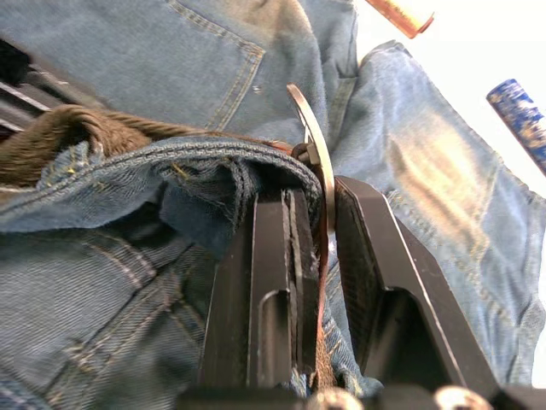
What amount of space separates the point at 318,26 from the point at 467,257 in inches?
10.28

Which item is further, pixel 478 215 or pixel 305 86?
pixel 478 215

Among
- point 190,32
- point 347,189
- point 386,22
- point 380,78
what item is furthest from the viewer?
point 386,22

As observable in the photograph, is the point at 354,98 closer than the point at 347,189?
No

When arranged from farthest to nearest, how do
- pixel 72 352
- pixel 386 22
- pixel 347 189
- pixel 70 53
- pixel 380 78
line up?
1. pixel 386 22
2. pixel 380 78
3. pixel 70 53
4. pixel 72 352
5. pixel 347 189

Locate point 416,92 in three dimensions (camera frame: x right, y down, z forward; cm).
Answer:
(16.4, -12.5, 38.3)

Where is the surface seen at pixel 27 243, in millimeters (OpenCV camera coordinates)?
(-91, 16, 123)

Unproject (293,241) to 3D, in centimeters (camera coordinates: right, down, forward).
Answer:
(0.4, 0.8, 7.2)

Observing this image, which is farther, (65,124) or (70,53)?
(70,53)

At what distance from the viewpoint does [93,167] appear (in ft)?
0.278

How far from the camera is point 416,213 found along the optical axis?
27.6 cm

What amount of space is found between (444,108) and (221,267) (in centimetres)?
43.5

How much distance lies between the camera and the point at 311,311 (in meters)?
0.066

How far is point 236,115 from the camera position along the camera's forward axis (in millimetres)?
225

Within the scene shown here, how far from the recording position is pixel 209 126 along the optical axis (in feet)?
0.696

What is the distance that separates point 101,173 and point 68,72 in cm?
13.8

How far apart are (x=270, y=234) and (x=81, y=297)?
0.305 ft

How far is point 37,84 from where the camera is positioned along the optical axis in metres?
0.119

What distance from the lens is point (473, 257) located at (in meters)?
0.284

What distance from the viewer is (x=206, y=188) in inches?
3.97

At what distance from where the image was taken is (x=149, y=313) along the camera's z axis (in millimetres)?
135

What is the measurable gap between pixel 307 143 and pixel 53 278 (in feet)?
0.339

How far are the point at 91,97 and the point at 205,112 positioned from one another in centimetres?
8.2
